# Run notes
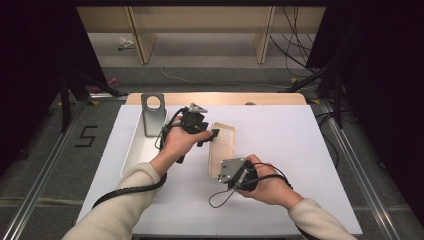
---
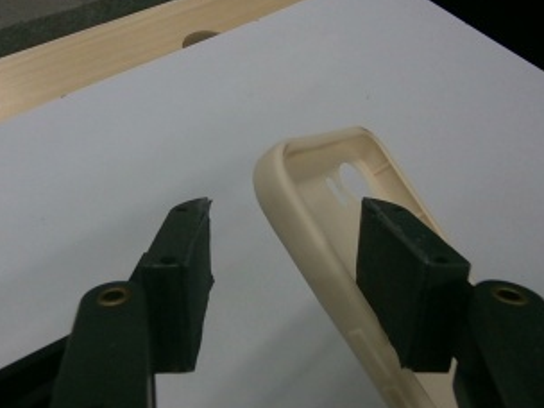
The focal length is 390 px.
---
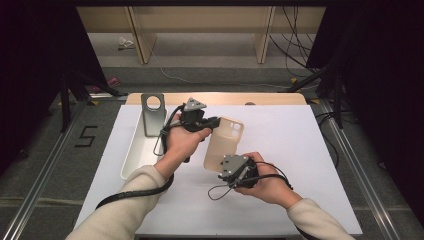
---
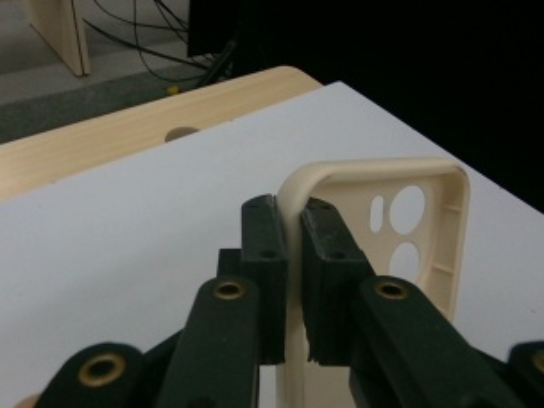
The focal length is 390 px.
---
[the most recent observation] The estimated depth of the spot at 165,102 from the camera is 47.9 cm.
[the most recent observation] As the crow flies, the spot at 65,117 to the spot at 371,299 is 157.5 cm.
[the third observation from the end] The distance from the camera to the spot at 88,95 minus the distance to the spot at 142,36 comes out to -7.9 cm.
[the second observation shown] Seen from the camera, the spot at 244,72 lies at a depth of 33.7 cm.
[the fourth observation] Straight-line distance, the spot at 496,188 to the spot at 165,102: 40.2 cm.
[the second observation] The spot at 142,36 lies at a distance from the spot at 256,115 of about 16.3 cm.
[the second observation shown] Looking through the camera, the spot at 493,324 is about 6.1 cm away.
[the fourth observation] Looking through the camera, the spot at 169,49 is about 185.8 cm away.
